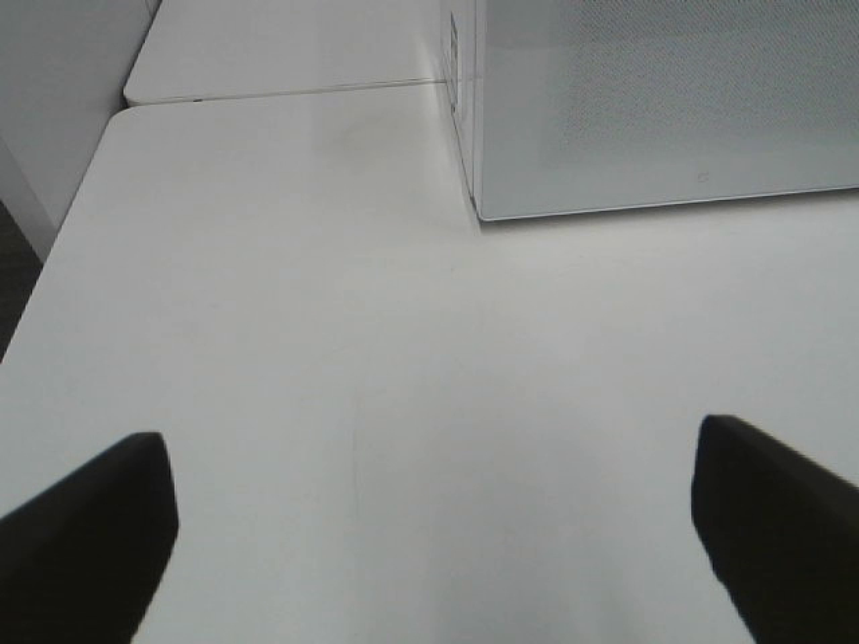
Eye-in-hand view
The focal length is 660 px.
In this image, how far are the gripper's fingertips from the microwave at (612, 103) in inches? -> about 15.2 inches
